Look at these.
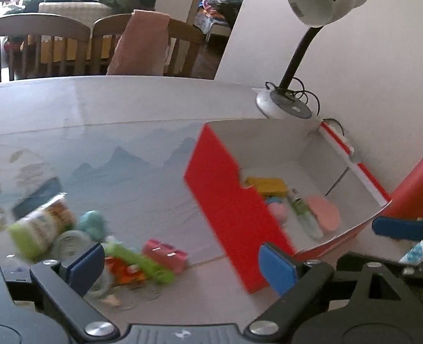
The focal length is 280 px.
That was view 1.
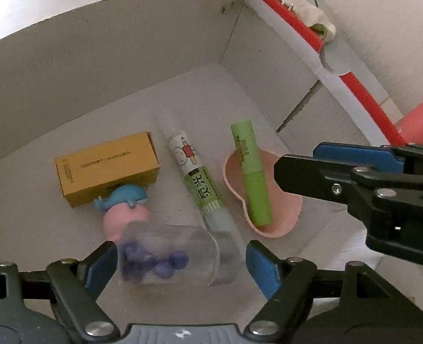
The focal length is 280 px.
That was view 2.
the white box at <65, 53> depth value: 154 millimeters
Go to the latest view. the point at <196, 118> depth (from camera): 247 millimeters
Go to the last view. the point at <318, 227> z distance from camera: 239 millimeters
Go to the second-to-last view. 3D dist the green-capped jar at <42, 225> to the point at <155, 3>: 1954 millimeters
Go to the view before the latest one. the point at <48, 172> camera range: 347 millimeters
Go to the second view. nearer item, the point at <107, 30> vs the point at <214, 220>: the point at <107, 30>
